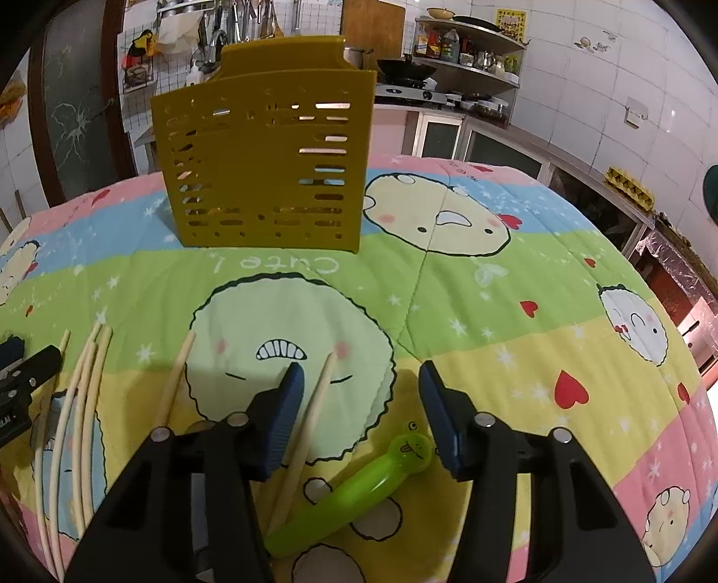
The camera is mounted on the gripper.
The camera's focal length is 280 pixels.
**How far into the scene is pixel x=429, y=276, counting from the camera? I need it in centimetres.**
18.6 centimetres

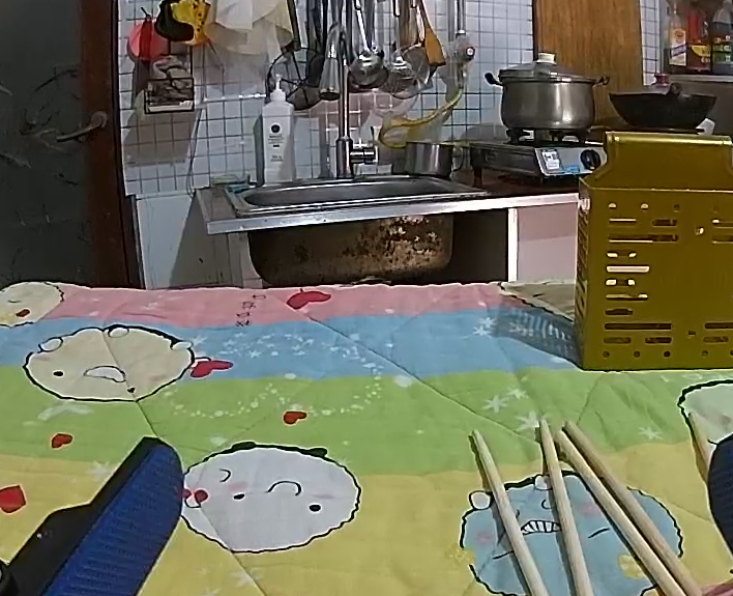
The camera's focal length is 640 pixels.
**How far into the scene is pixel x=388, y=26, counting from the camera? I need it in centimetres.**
163.6 centimetres

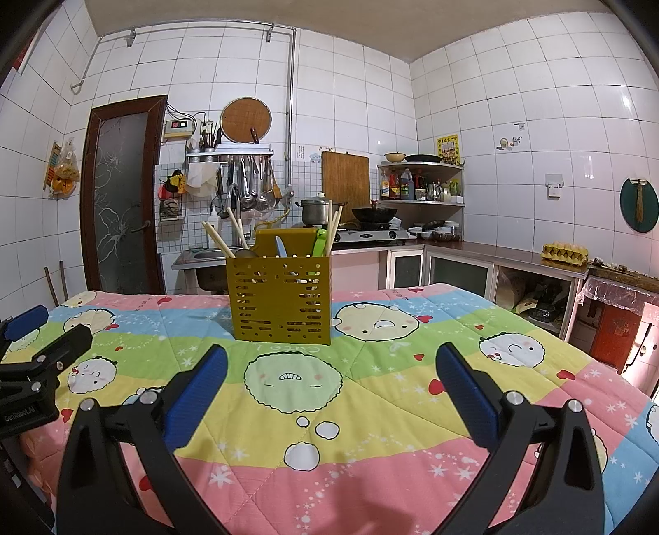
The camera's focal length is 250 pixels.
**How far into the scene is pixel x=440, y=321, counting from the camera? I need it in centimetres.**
39.5 centimetres

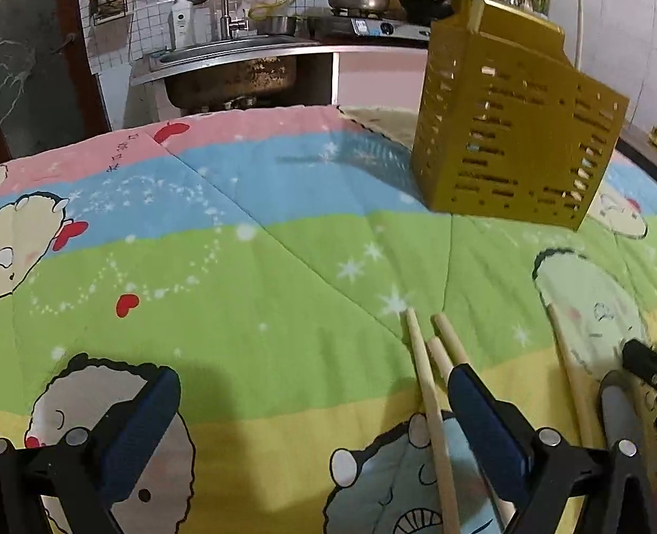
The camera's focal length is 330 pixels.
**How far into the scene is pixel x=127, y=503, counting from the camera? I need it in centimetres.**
8.3 centimetres

